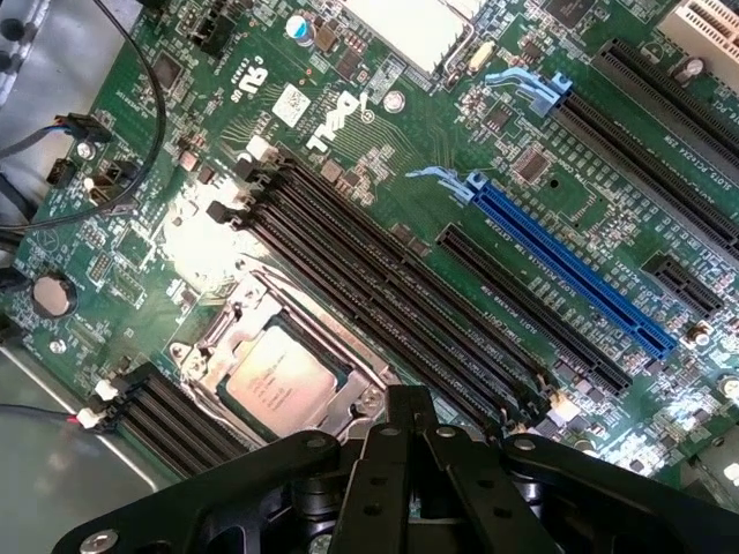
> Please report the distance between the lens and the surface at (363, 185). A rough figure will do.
18 cm
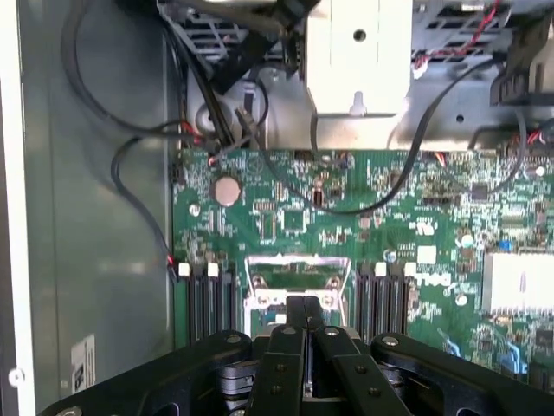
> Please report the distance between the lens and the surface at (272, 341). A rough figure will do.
10 cm
